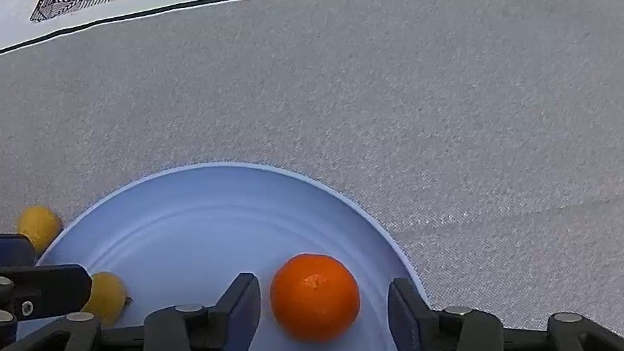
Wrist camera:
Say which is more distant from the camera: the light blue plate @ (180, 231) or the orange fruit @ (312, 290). light blue plate
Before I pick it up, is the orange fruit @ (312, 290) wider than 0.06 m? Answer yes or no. no
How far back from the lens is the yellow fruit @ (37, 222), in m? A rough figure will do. 0.24
